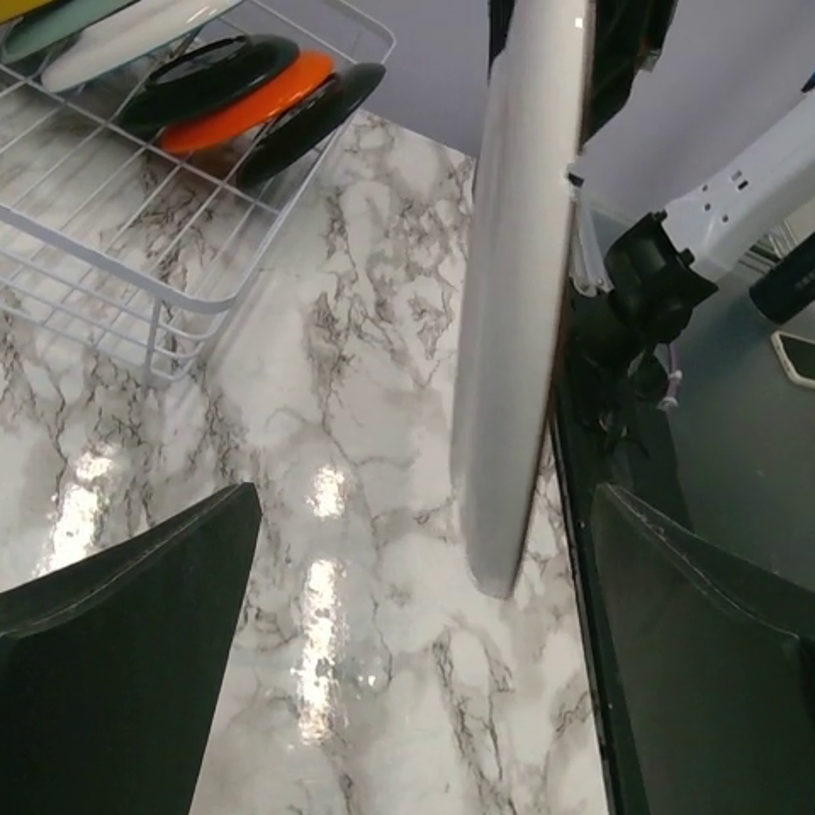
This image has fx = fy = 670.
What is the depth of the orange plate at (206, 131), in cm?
50.2
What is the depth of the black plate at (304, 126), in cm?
50.8
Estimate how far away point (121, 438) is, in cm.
39.2
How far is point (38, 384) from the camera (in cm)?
38.6
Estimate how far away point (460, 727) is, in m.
0.394
